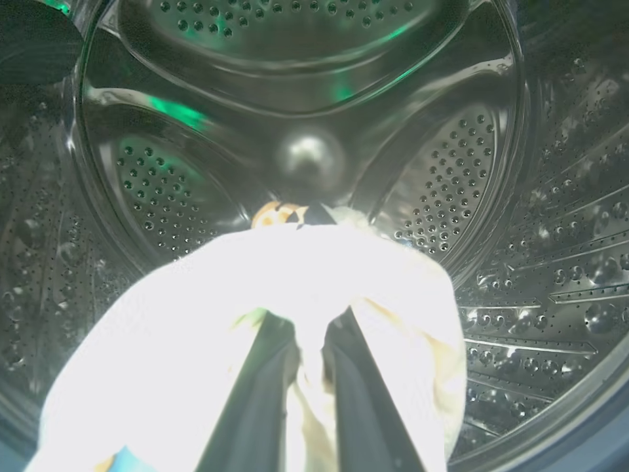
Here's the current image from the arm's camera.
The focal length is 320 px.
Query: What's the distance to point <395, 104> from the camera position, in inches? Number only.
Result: 14.3
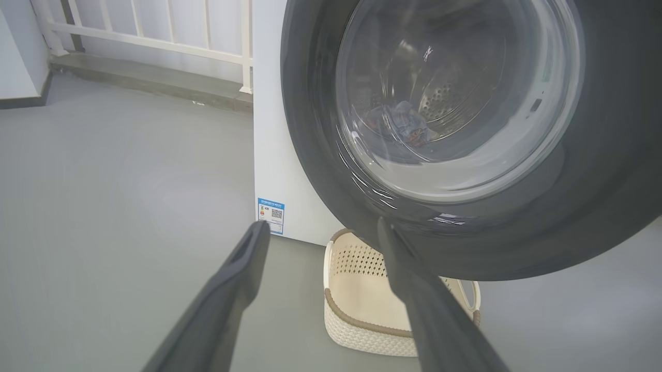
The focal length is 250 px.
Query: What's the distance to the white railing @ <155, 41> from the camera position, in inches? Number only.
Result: 46.4
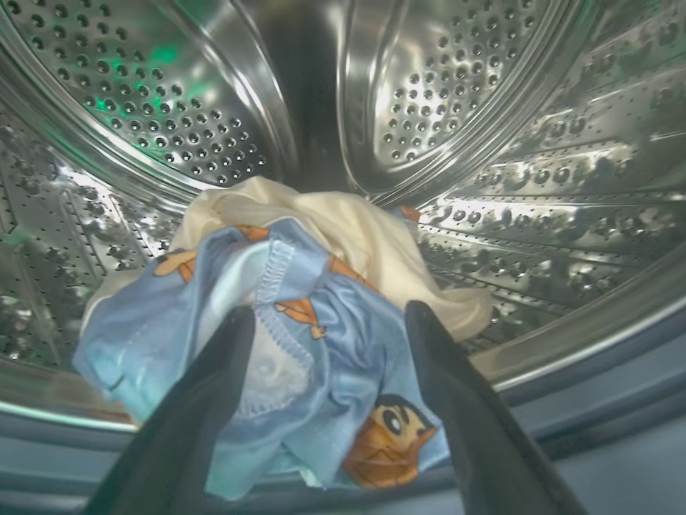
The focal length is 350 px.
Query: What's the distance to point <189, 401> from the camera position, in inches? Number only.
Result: 2.7
